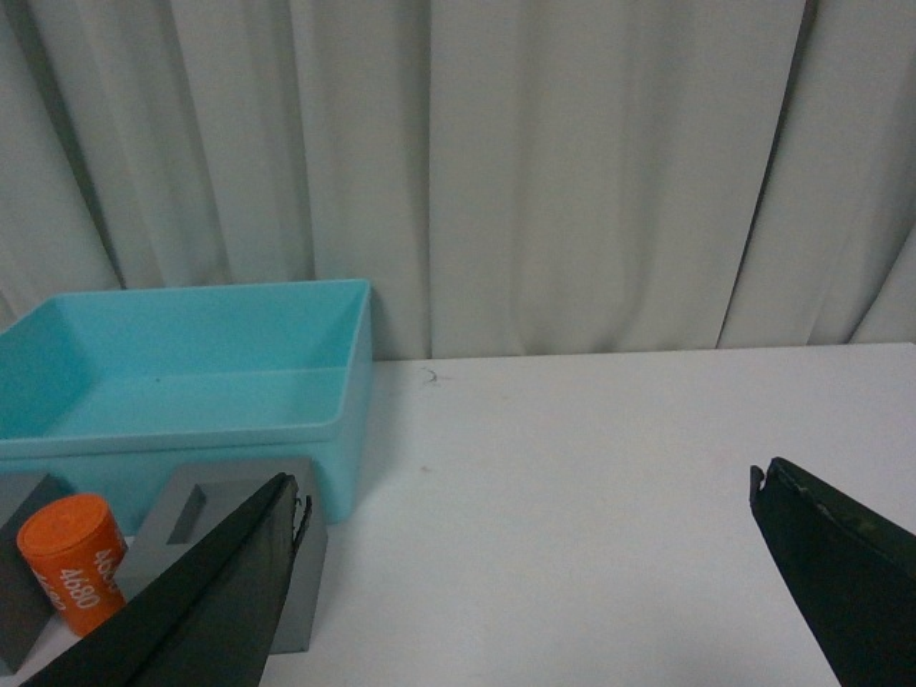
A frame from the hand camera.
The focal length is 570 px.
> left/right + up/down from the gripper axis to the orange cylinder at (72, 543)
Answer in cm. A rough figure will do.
Left by 23 cm and down by 18 cm
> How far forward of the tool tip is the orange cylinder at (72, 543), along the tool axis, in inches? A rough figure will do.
6 in
